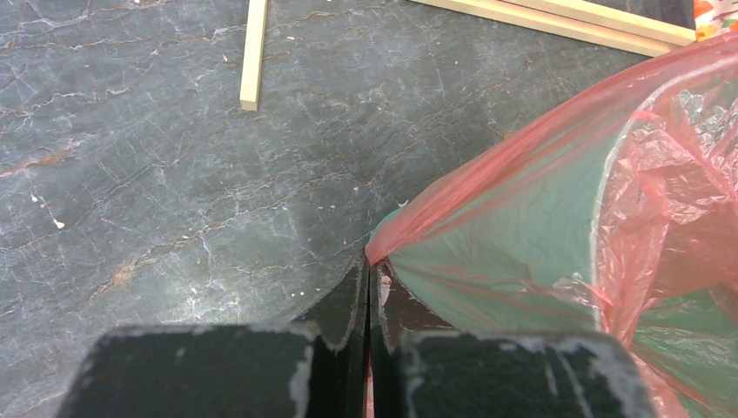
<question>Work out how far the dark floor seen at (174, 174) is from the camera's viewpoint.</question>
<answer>29.6 centimetres</answer>
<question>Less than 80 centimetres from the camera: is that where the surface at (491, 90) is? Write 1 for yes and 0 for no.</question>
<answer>1</answer>
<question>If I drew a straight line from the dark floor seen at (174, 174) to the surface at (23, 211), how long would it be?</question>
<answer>10.3 centimetres</answer>
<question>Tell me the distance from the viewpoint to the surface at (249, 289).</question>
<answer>30.3 centimetres</answer>
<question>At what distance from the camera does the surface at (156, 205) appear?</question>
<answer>29.1 centimetres</answer>
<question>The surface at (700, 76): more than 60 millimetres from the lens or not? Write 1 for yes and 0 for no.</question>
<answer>1</answer>
